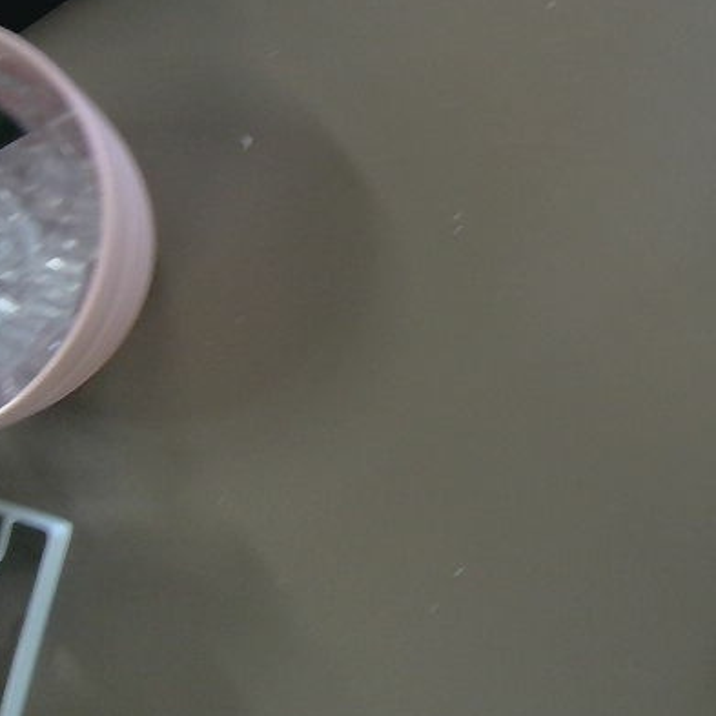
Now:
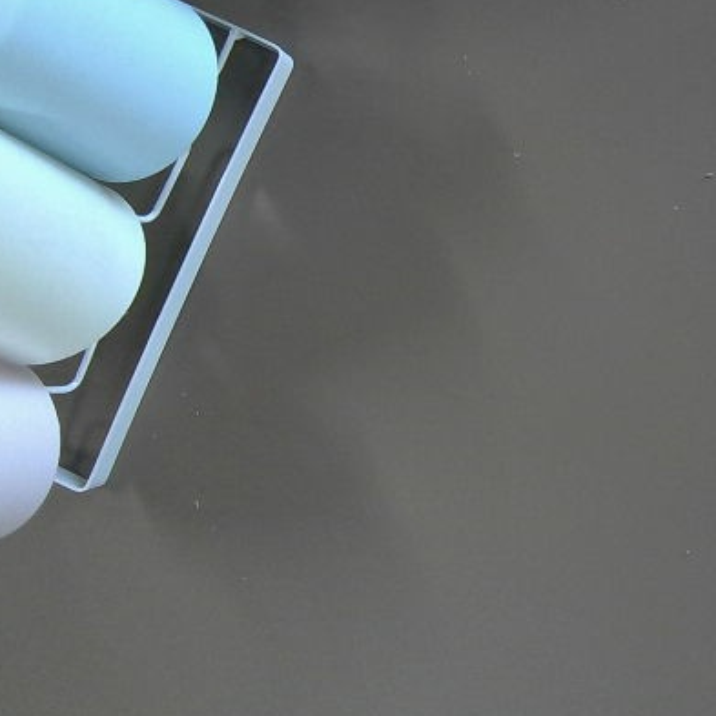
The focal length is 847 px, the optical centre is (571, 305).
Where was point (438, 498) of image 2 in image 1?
out of view
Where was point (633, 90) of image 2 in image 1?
[377, 505]
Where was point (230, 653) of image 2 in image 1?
out of view
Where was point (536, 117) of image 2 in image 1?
[294, 545]
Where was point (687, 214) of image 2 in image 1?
[444, 615]
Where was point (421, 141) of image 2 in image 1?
[195, 585]
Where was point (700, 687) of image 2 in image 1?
out of view
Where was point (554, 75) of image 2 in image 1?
[305, 503]
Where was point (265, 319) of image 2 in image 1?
out of view
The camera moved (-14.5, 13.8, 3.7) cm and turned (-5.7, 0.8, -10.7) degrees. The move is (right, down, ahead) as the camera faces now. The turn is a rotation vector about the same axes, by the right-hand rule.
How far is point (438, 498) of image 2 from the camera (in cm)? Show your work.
Same point in image 1: out of view, so can't triangulate
Estimated depth ≈ 39.1 cm
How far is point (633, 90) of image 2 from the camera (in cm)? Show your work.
Same point in image 1: (377, 505)
Lens distortion: small
Without the rotation = (377, 505) rotated by (5.7, -0.8, 10.7) degrees = (342, 379)
Shift in x = 342 - 633 = -291 px
Pixels from centre = 342 - 571 = -229 px
Depth = (focal length * move right - pixels from centre * move ahead) / shift = (847 * (-14.5) - (-229) * 3.7) / (-291) = (-12281.5 - (-847.3)) / (-291) = -11434.2 / (-291) = 39.3 cm
